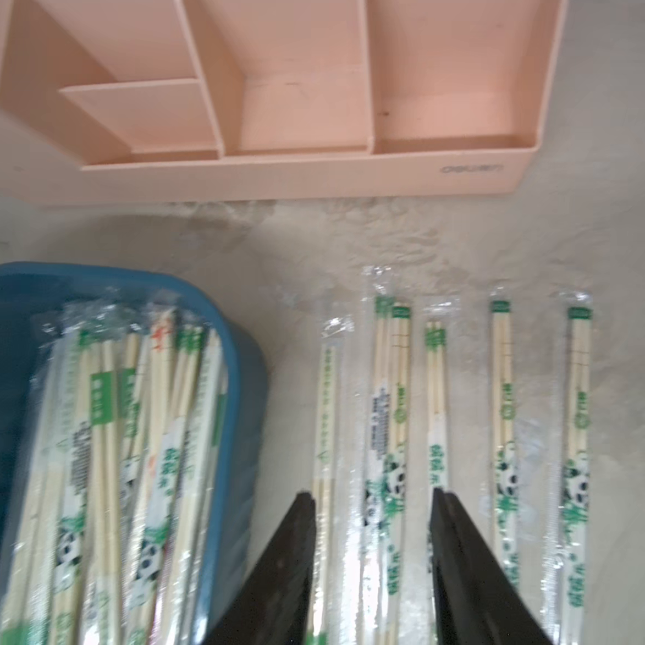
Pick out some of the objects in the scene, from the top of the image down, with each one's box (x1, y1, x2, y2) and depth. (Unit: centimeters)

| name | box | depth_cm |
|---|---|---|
| wrapped disposable chopsticks | [490, 294, 520, 588] | 20.1 |
| wrapped disposable chopsticks | [424, 297, 457, 643] | 22.2 |
| wrapped disposable chopsticks | [123, 306, 176, 618] | 21.3 |
| wrapped disposable chopsticks | [119, 330, 151, 552] | 21.9 |

